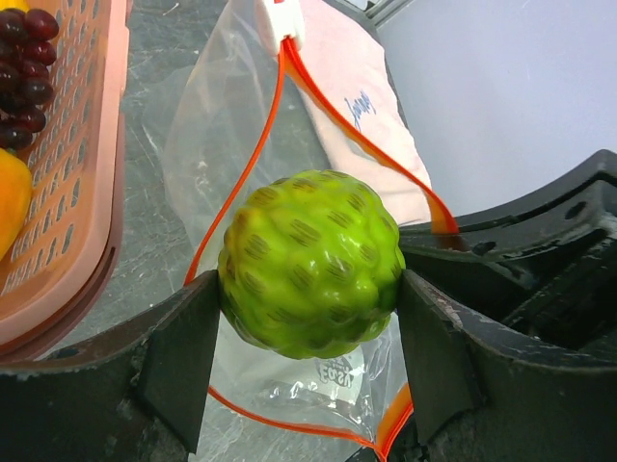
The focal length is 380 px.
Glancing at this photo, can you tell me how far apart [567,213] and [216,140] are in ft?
1.19

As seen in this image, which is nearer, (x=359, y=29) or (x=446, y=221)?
(x=446, y=221)

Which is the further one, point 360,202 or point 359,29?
point 359,29

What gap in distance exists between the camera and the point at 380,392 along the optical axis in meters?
0.48

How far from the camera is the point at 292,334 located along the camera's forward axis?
122 millimetres

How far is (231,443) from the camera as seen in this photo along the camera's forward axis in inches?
13.05

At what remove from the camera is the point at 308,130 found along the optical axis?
53.5 centimetres

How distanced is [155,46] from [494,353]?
440mm

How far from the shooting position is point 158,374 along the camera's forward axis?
71mm

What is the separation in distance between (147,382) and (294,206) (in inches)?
2.78

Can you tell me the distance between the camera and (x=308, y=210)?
123 millimetres

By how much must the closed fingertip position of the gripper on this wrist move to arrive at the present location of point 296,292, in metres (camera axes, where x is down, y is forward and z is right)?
(0.000, -0.032, -0.003)

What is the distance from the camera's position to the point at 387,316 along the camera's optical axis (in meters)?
0.13

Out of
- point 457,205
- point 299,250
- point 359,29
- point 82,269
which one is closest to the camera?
point 299,250

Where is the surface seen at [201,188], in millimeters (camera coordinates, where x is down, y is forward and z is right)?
(-43, 384, -116)

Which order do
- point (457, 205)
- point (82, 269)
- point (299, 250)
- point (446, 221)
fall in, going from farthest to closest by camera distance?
point (457, 205) > point (446, 221) > point (82, 269) > point (299, 250)

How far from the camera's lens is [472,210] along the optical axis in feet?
2.39

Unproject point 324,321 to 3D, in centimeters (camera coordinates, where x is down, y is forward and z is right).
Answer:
(2.9, 12.1, 0.3)

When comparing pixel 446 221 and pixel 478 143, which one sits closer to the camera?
pixel 446 221

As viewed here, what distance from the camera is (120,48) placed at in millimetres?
179

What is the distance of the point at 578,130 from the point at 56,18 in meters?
0.70

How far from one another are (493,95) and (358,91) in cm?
26.8

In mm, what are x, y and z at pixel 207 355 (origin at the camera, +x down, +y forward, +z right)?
(35, 103, -29)

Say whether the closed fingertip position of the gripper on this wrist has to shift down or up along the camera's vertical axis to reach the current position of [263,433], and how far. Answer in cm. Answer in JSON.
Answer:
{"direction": "down", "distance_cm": 17.4}

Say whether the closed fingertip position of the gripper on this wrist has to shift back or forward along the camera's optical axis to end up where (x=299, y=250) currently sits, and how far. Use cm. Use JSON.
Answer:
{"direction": "back", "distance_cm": 3.2}

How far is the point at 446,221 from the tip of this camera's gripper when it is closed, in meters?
0.07

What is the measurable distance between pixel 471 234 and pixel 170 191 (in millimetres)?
291
